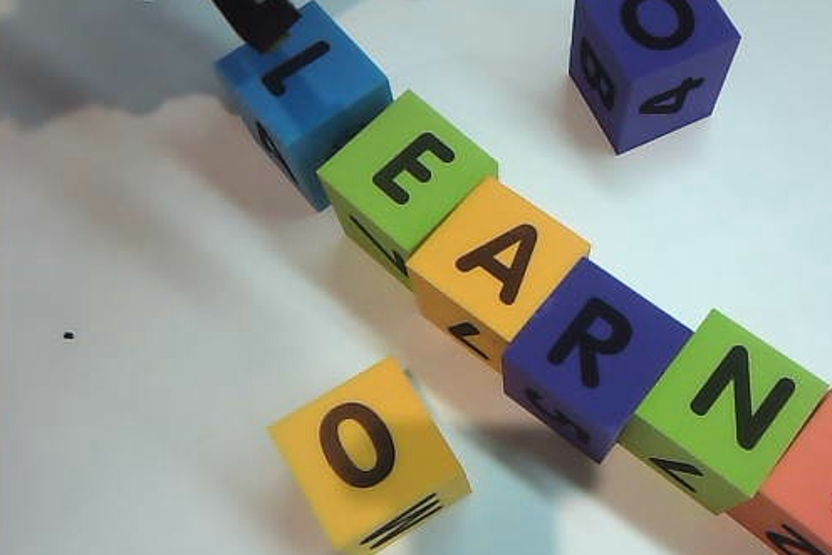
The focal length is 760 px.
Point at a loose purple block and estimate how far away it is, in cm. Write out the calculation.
Pixel: (653, 57)
Edges: (574, 83), (728, 17)
Span in pixels = √((728 − 574)² + (83 − 17)²) = 168 px
Real span ≈ 7.3 cm
Depth = focal length × real span ÷ span in pixels = 760 × 7.3 ÷ 168 = 33.0 cm
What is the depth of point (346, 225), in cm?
31.5
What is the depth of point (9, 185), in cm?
33.6
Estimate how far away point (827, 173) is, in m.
0.34
